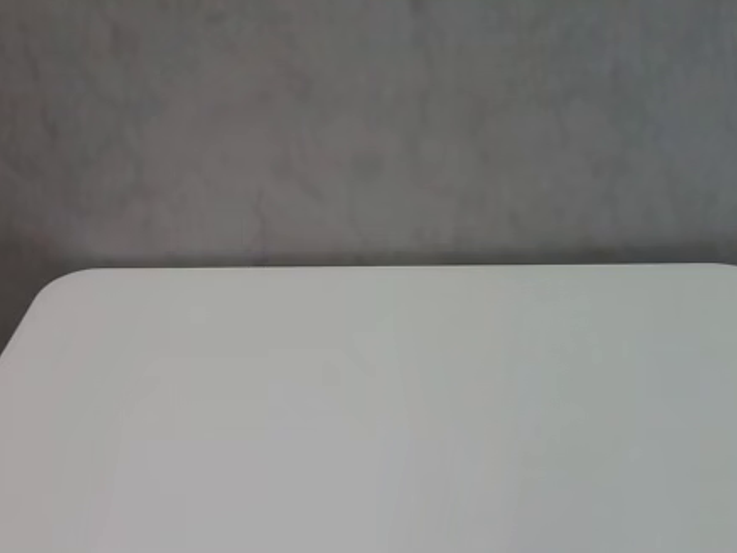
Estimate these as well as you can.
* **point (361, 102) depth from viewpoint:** 555 mm.
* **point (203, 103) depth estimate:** 565 mm.
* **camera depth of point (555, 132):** 555 mm.
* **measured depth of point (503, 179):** 574 mm.
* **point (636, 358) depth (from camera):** 520 mm.
